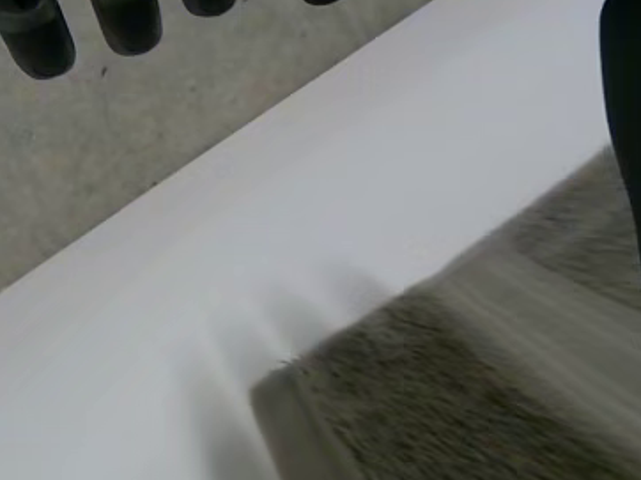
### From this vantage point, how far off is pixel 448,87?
~46.4 cm

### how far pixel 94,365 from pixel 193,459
~13.3 cm

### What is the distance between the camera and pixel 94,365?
~38.7 cm

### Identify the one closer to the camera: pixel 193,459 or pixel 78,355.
Pixel 193,459

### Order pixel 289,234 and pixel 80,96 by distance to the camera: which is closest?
Pixel 289,234

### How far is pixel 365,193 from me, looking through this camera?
~39.5 cm

